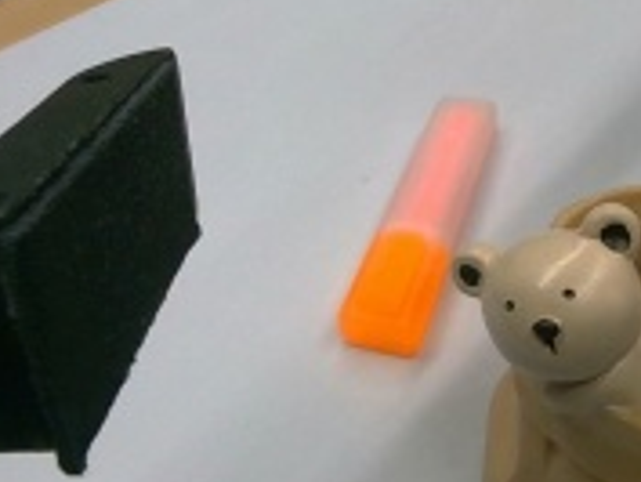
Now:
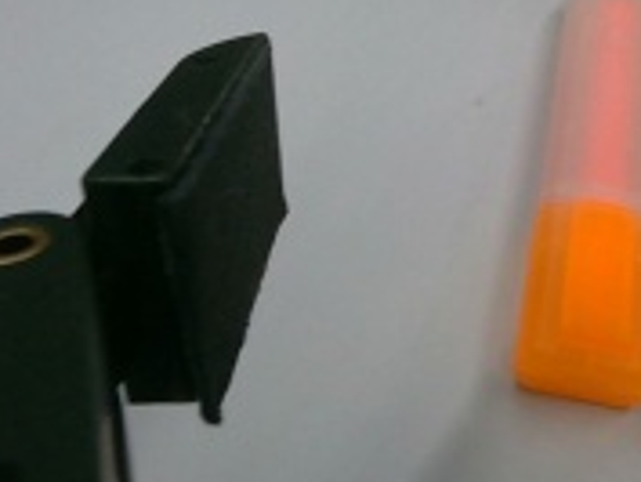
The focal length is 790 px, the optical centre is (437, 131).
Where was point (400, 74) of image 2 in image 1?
[317, 163]
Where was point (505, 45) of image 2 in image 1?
[392, 144]
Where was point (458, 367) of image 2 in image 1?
[310, 334]
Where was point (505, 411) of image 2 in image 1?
[332, 357]
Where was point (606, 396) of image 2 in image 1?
[390, 345]
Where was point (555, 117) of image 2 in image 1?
[401, 185]
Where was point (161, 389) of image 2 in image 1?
on the gripper
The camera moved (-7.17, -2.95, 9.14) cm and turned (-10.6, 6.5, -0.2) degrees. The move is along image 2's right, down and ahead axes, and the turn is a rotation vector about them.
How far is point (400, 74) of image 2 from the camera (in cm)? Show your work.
Match in image 1: (317, 163)
Lens distortion: small
With the camera's turn undone = (317, 163) rotated by (10.6, -6.5, 0.2) degrees = (222, 14)
Shift in x = 222 - 400 = -178 px
Pixels from centre = 222 - 437 = -215 px
Depth = (focal length · move right - pixels from centre · move ahead) / shift = (790 · (-7.17) - (-215) · 9.14) / (-178) = (-5664.3 - (-1965.1)) / (-178) = -3699.2 / (-178) = 20.8 cm
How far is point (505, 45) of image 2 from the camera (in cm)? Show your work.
Match in image 1: (392, 144)
Lens distortion: small
With the camera's turn undone = (392, 144) rotated by (10.6, -6.5, 0.2) degrees = (300, -5)
Shift in x = 300 - 505 = -205 px
Pixels from centre = 300 - 437 = -137 px
Depth = (focal length · move right - pixels from centre · move ahead) / shift = (790 · (-7.17) - (-137) · 9.14) / (-205) = (-5664.3 - (-1252.18)) / (-205) = -4412.12 / (-205) = 21.5 cm
